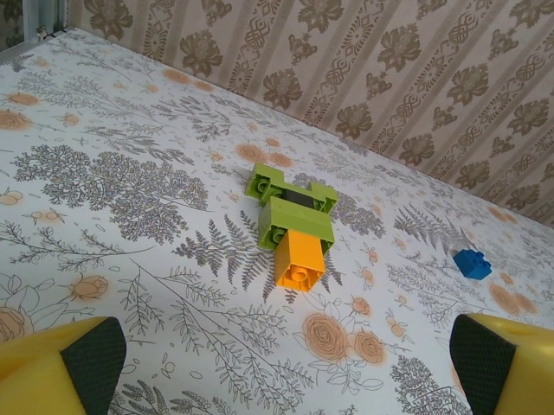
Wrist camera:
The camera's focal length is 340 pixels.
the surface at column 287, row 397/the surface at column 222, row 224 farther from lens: surface at column 222, row 224
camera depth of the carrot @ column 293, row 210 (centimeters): 31.5
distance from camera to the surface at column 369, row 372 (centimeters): 26.1
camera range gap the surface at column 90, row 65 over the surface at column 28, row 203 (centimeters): 17.0
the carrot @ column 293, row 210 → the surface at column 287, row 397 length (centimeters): 15.5
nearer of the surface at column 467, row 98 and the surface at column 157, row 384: surface at column 157, row 384
